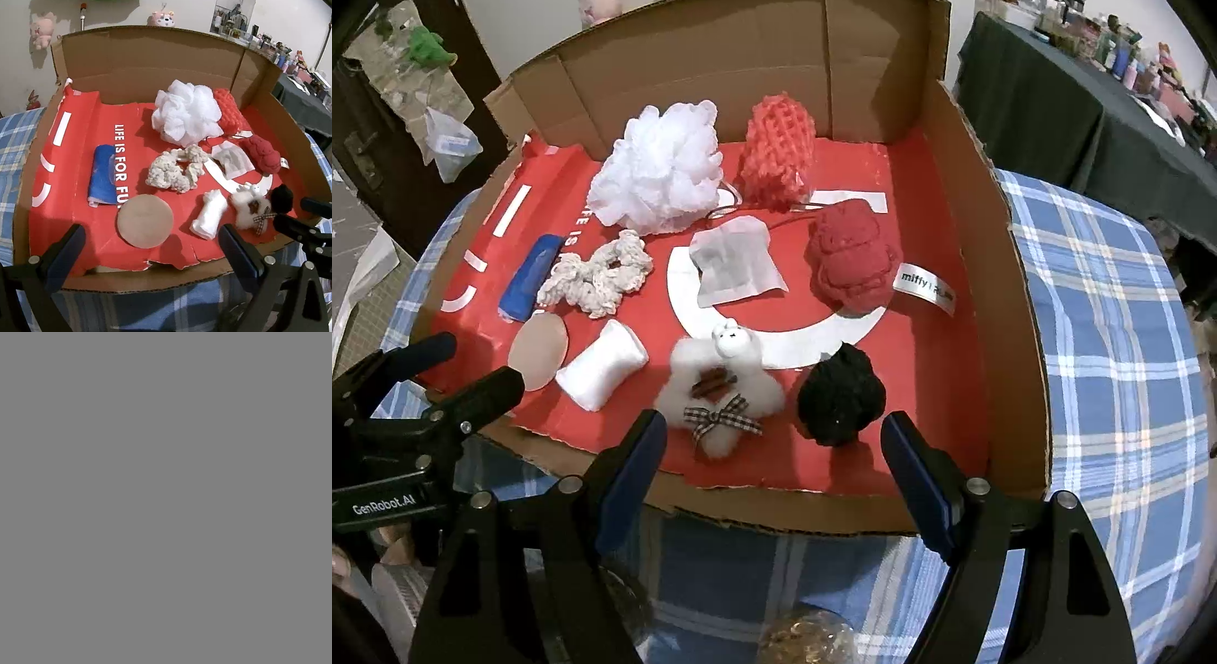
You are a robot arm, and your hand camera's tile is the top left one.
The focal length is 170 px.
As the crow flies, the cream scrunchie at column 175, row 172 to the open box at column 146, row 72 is seventeen centimetres.
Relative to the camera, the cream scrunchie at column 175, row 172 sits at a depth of sixteen centimetres.
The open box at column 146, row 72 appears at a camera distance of twenty-three centimetres.
